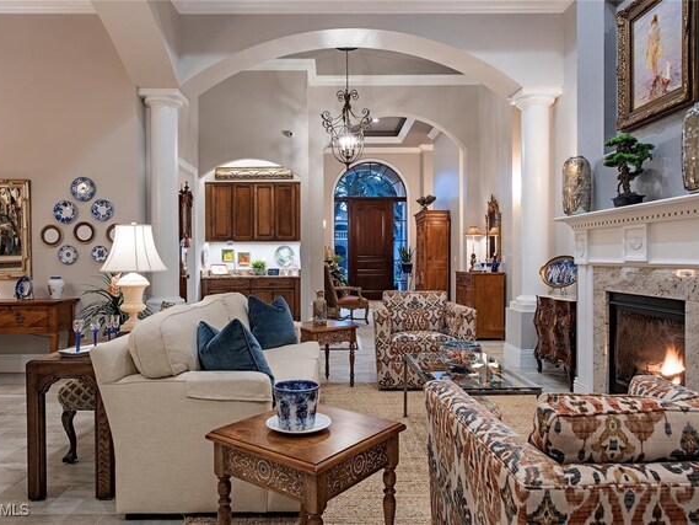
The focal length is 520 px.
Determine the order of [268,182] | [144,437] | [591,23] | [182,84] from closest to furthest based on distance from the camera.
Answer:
[144,437] → [591,23] → [182,84] → [268,182]

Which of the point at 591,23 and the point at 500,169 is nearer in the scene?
the point at 591,23

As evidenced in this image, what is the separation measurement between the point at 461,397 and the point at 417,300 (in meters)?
3.33

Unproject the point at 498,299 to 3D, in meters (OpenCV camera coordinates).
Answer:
(2.01, 0.50, 7.16)

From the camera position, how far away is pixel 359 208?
45.4 feet

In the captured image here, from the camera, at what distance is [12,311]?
16.4 feet

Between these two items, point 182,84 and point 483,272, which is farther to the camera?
point 483,272

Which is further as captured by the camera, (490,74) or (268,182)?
(268,182)

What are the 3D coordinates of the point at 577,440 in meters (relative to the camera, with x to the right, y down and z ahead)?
(0.51, 0.39, 1.17)

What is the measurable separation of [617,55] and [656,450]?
12.4ft

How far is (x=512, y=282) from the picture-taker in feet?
22.4

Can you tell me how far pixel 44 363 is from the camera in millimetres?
2591

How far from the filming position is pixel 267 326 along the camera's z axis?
401 cm

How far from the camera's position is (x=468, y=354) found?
12.0ft

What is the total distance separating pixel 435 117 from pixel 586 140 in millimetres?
3965

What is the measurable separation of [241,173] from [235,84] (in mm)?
1514

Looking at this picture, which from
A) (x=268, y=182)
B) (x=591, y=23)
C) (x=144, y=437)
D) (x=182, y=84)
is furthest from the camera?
(x=268, y=182)

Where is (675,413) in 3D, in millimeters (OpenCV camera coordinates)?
(729, 339, 1192)

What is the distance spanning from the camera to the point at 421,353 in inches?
165

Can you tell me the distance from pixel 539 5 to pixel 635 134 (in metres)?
2.17

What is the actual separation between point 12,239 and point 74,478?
3454mm

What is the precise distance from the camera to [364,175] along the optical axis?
1379 cm

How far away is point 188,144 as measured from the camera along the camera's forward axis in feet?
22.5
